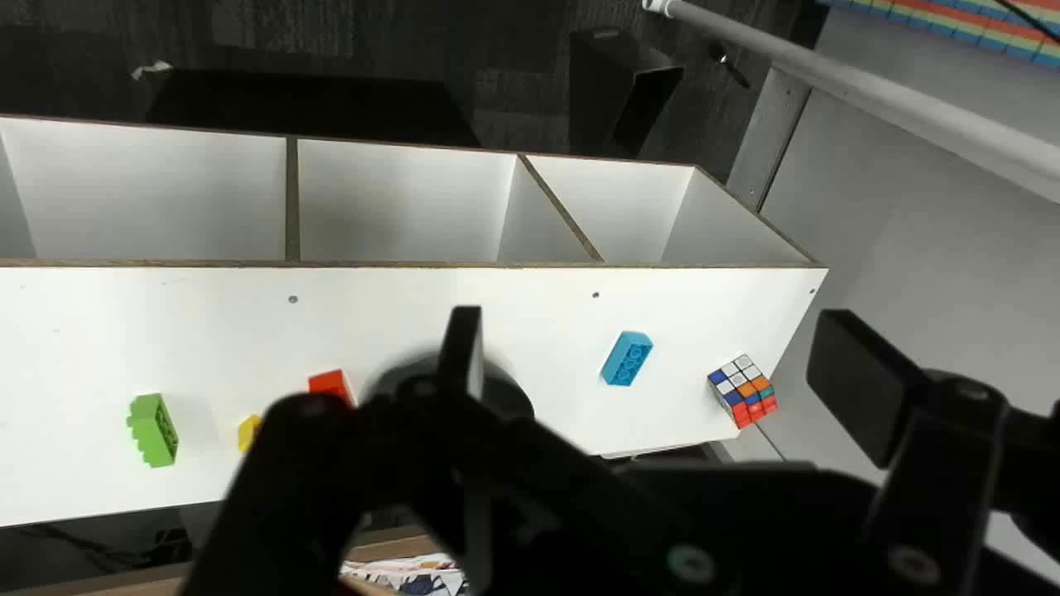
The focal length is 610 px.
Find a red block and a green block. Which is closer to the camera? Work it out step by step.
Red block: pixel (325, 379), depth: about 59.0 cm
Green block: pixel (149, 420), depth: about 52.6 cm
Depths: 52.6 < 59.0
Closer to the camera: green block
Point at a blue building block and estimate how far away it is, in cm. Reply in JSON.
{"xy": [631, 348], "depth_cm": 69.0}
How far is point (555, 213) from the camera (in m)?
0.79
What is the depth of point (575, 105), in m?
1.47
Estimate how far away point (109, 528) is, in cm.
158.1
